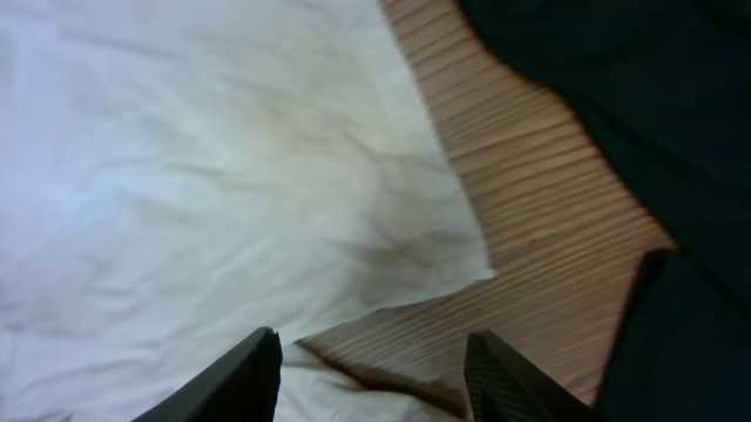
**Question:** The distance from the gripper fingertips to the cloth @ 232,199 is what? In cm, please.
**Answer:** 18.3

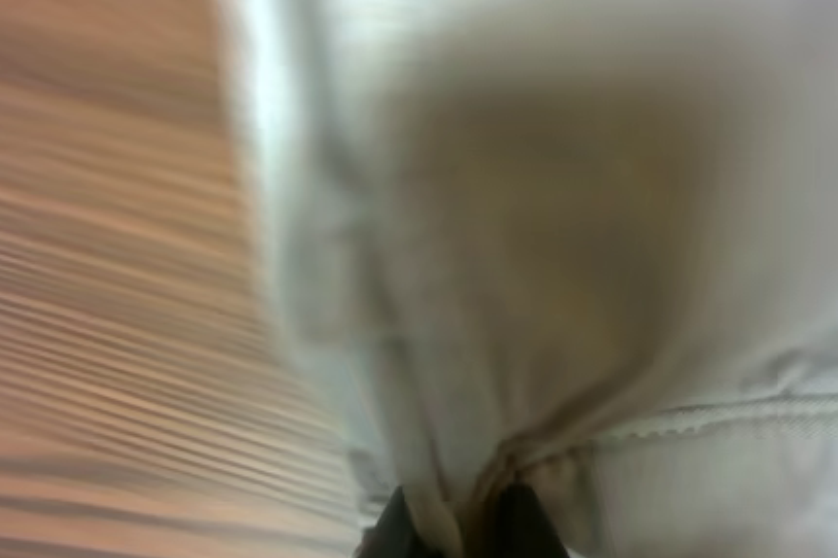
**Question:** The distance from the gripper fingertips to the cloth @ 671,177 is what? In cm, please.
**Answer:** 7.2

